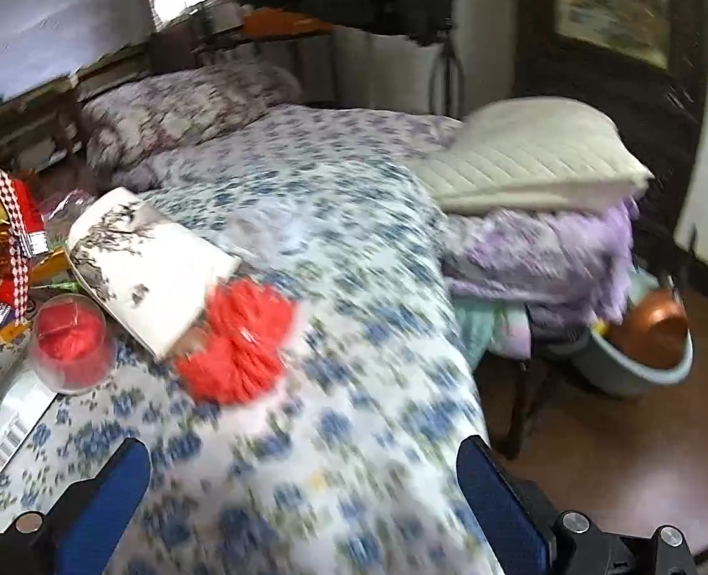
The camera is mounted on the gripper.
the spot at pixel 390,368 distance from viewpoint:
19.0cm
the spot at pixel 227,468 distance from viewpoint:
14.9cm
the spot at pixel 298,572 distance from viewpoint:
11.4cm
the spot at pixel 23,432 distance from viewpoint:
14.8cm
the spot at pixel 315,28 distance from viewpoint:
141.5cm
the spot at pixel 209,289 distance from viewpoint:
18.7cm
